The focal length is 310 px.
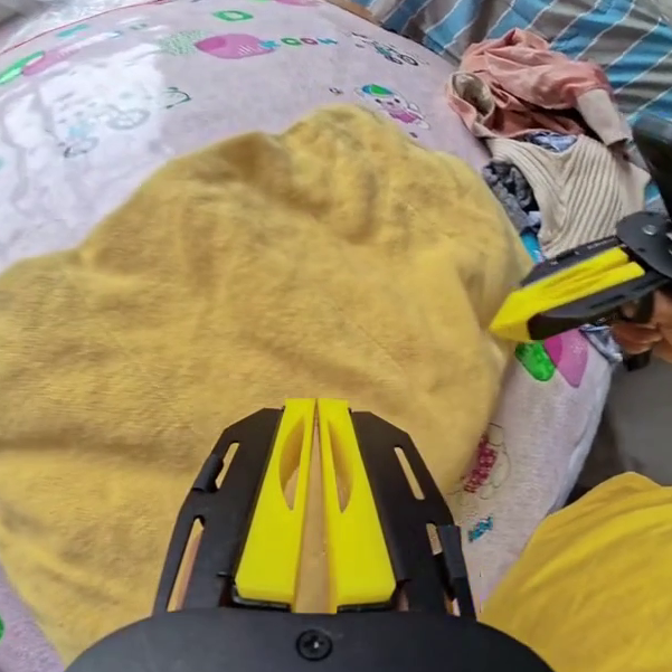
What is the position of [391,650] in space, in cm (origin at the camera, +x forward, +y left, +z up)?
(3.6, -1.2, -5.3)

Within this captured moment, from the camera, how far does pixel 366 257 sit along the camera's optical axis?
0.302 m

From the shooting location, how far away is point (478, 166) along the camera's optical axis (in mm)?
628

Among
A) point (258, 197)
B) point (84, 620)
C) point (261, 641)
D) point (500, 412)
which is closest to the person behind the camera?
point (261, 641)

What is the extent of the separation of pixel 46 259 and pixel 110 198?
0.183 metres

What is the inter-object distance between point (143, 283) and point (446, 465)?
306mm

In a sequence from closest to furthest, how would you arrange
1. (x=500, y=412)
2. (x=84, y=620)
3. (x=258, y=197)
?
(x=84, y=620)
(x=258, y=197)
(x=500, y=412)

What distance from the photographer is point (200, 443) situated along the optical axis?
0.199 meters

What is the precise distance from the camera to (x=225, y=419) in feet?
0.685

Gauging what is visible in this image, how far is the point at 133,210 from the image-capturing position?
0.235m

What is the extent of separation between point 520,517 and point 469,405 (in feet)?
0.875

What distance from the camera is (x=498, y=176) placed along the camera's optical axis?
622 mm

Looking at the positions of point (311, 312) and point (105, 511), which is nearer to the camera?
point (105, 511)

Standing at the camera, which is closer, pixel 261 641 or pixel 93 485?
pixel 261 641

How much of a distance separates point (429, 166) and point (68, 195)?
0.473 m

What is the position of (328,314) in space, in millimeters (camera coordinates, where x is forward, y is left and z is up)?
(269, 6, 18)

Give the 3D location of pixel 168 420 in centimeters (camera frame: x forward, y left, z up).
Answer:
(19.6, 11.9, -5.6)

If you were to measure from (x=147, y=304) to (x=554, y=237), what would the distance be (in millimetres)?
704

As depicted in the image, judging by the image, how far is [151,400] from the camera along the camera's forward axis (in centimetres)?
19.7

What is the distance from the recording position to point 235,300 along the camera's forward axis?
24.4cm

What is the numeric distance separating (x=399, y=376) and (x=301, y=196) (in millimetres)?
195

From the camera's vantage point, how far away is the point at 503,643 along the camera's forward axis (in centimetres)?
3.5

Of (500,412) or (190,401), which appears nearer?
(190,401)
